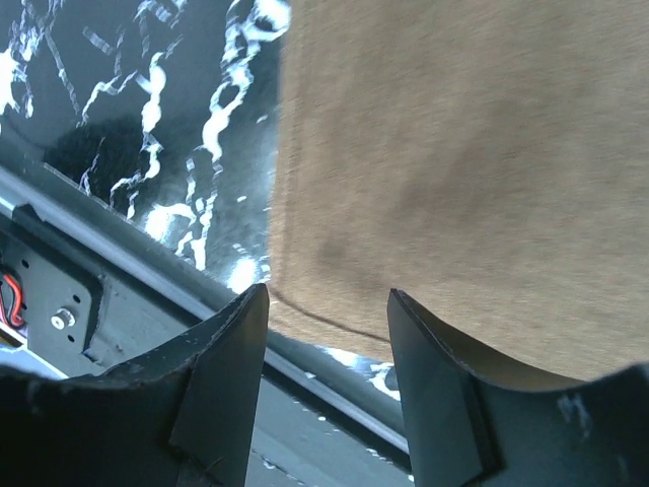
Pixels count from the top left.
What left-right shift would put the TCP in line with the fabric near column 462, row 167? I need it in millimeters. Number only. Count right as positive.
51
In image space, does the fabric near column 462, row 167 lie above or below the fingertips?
above
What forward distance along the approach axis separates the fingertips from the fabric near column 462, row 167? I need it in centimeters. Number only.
3.4
